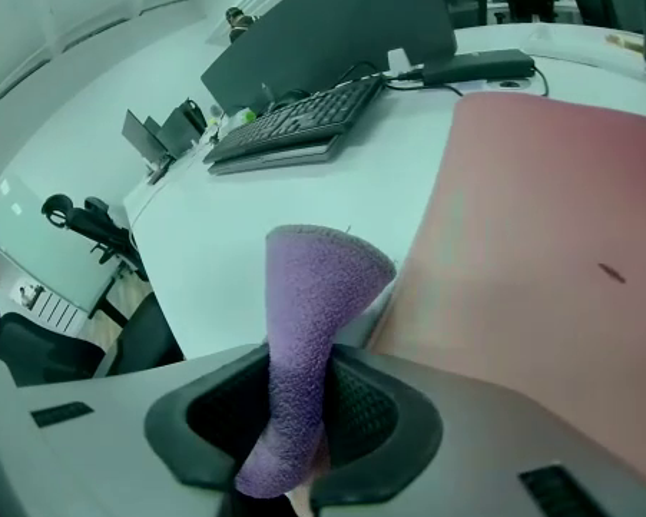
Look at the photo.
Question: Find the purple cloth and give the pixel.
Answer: (317, 305)

